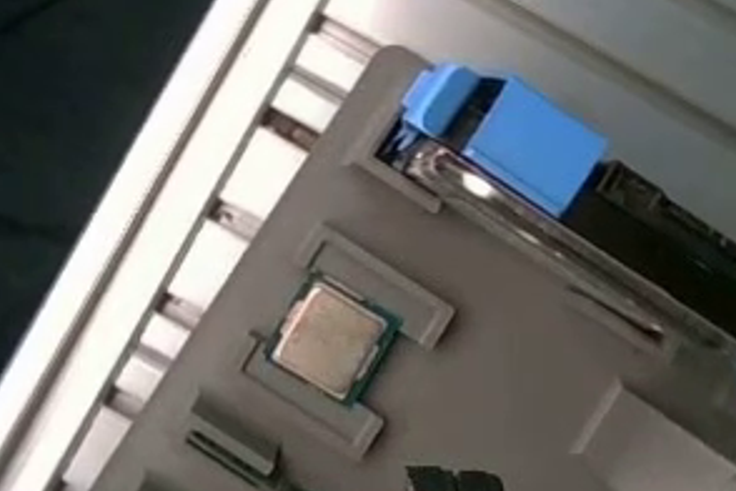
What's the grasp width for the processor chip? 0.035 m.
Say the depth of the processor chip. 0.352 m.
